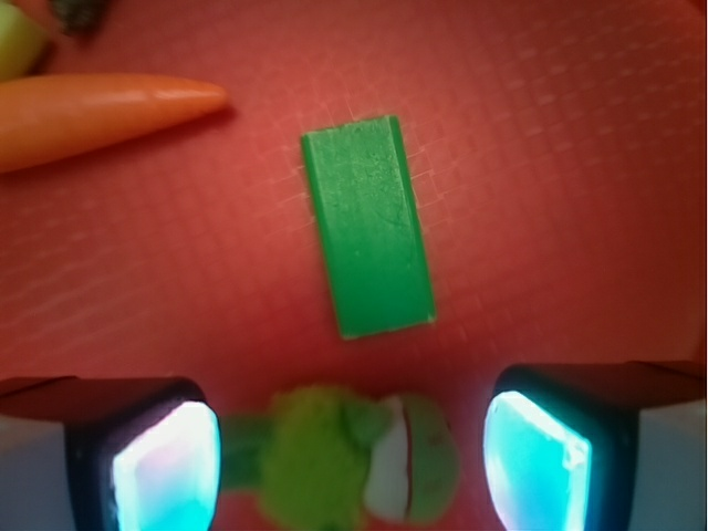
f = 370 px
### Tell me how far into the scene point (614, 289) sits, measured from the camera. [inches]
about 4.6 in

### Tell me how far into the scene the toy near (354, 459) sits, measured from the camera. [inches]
about 3.7 in

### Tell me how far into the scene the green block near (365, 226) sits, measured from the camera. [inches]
about 4.1 in

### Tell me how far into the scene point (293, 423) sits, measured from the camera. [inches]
about 3.7 in

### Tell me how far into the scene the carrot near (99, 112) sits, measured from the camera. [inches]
about 4.0 in

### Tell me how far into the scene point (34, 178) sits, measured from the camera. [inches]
about 4.7 in

